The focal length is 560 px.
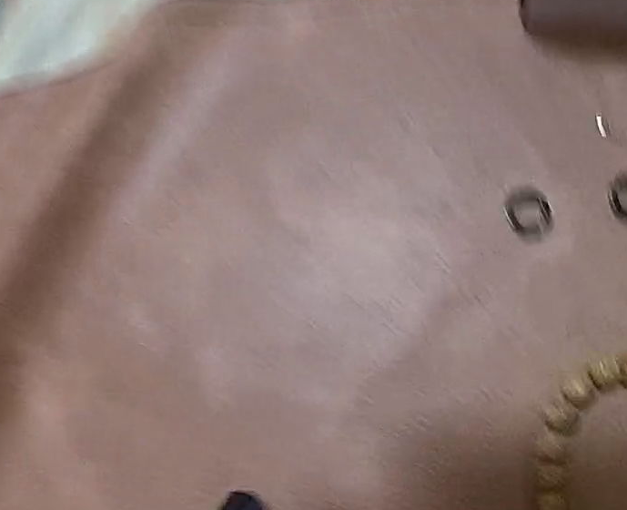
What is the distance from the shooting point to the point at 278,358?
0.552 ft

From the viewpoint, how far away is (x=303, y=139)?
185 millimetres

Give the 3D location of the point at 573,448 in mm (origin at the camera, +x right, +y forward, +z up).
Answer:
(71, 136, -54)

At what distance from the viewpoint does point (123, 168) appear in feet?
0.654

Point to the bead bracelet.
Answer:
(616,499)

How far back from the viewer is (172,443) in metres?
0.172

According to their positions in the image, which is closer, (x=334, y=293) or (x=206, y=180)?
(x=334, y=293)

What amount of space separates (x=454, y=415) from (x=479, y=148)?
82mm

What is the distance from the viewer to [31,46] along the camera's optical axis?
243 millimetres

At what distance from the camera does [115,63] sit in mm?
204

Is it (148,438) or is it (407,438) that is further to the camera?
(148,438)

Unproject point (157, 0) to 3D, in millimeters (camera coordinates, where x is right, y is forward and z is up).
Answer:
(-70, 210, 105)

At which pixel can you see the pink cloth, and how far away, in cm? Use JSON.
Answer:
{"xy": [238, 307], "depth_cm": 17.6}

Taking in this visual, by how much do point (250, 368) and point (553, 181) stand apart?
0.109 metres

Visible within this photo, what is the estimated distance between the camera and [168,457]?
0.172m

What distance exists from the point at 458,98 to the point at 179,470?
5.90 inches

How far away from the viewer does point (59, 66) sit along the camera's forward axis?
23.3 centimetres

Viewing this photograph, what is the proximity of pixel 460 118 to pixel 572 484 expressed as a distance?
118 mm

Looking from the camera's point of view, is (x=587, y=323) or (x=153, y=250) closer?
(x=587, y=323)
